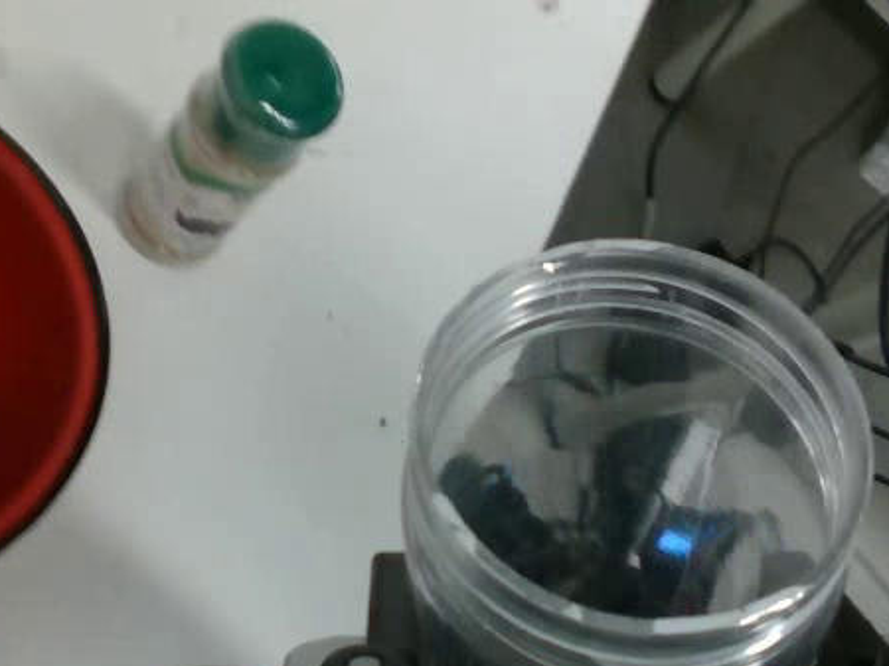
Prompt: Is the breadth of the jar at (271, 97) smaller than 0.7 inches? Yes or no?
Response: no

